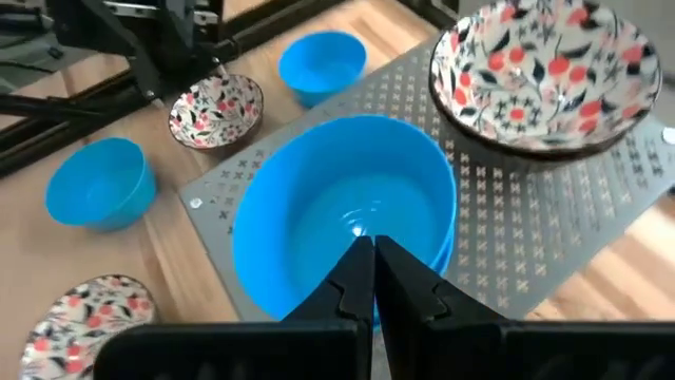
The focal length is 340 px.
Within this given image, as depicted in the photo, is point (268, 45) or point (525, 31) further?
point (268, 45)

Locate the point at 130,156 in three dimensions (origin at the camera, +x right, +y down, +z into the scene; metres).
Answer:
(-0.273, -0.045, 0.439)

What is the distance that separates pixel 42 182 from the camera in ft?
1.566

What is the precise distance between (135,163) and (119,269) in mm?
137

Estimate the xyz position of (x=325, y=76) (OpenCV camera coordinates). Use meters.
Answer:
(-0.023, -0.167, 0.496)

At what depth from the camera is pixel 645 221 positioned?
344 millimetres

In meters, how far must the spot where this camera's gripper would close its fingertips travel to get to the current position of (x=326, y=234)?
0.104

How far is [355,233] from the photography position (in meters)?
0.208

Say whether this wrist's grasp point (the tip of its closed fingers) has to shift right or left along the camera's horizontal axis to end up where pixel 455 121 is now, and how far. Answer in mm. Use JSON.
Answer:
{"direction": "right", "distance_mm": 54}

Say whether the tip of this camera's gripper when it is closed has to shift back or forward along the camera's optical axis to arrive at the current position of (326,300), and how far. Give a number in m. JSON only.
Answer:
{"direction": "back", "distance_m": 0.044}

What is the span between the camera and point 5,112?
16.86 inches

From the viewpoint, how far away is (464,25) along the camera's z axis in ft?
0.736

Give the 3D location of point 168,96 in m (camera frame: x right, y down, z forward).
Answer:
(-0.260, -0.143, 0.512)

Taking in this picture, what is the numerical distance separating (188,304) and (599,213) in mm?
376

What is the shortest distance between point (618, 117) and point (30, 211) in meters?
0.632

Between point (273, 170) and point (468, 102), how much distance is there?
0.144 metres

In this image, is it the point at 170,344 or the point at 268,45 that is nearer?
the point at 170,344

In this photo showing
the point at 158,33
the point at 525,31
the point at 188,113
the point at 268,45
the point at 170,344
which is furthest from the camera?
the point at 268,45

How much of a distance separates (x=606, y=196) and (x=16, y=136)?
0.716 meters

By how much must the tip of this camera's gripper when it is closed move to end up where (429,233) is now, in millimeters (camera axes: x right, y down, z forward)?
(37, 4, 76)

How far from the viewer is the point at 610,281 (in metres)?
0.321

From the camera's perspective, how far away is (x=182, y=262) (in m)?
0.389

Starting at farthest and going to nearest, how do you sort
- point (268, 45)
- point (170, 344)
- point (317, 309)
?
point (268, 45), point (317, 309), point (170, 344)

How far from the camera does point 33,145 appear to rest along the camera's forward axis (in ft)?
1.609

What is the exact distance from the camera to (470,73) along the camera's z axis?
242mm

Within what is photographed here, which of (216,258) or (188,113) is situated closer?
(216,258)

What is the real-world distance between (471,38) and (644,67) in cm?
9.7
